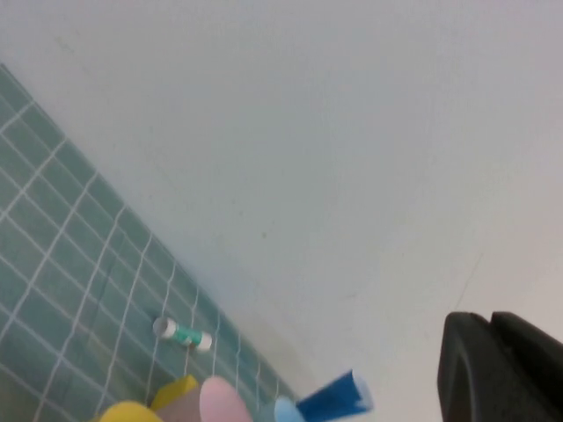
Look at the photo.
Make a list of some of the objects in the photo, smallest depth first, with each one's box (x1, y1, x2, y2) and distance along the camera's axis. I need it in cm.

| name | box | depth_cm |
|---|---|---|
| yellow object | [150, 375, 199, 411] | 47.2 |
| white and green tube | [153, 317, 213, 352] | 52.6 |
| light blue object | [296, 371, 374, 422] | 63.8 |

